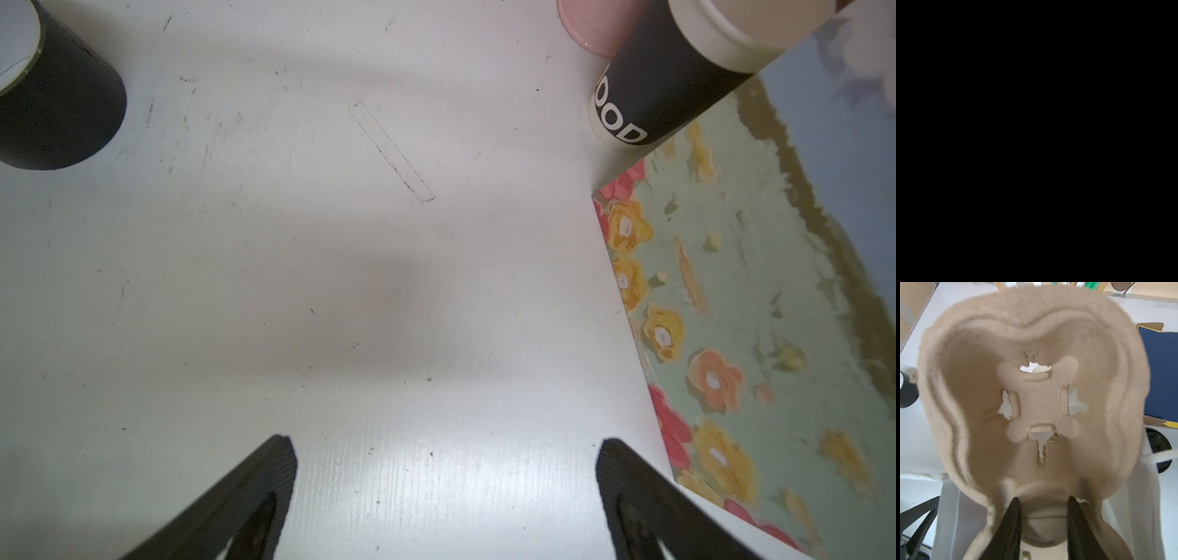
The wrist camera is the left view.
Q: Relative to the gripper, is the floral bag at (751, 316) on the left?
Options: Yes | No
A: No
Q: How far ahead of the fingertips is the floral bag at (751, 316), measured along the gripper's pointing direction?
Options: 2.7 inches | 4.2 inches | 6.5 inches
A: 2.7 inches
